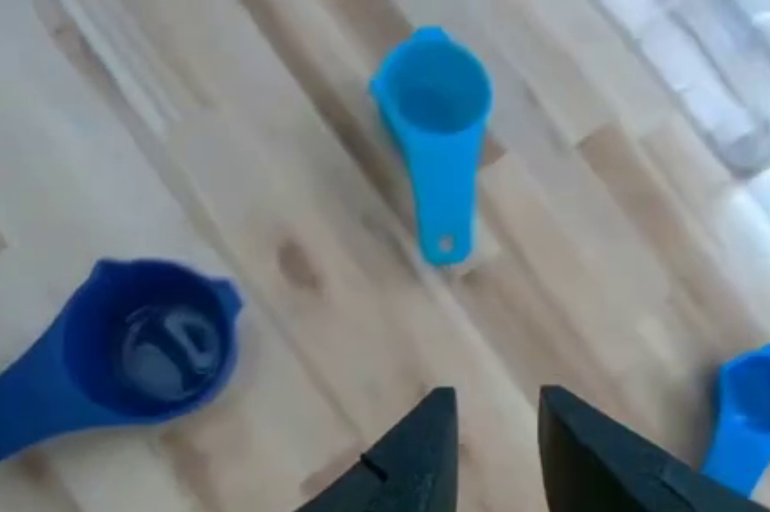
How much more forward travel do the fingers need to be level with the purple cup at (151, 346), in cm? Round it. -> Approximately 17cm
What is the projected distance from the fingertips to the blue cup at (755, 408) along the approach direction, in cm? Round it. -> Approximately 21cm
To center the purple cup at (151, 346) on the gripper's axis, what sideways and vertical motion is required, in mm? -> 164mm to the left; 63mm down
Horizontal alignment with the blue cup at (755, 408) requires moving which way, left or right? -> Right
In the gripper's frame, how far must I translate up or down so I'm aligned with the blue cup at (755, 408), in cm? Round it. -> 12cm down
